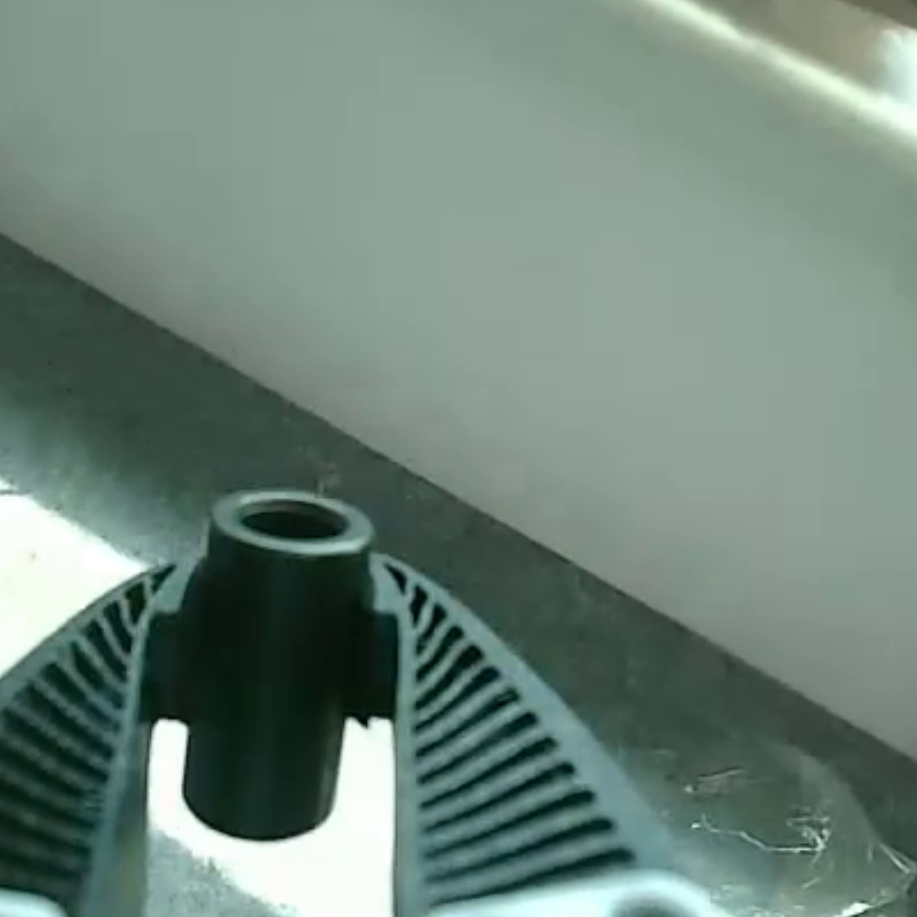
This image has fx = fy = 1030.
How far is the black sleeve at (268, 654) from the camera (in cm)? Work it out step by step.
True span ≈ 4.1 cm
Endpoints: (268, 490), (268, 840)
Apparent span = 840 − 490 = 350 px
Depth = focal length × true span / apparent span = 1030 × 4.1 / 350 = 12.1 cm
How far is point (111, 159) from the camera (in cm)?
49.8
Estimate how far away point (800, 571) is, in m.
0.47
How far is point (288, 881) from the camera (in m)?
0.38
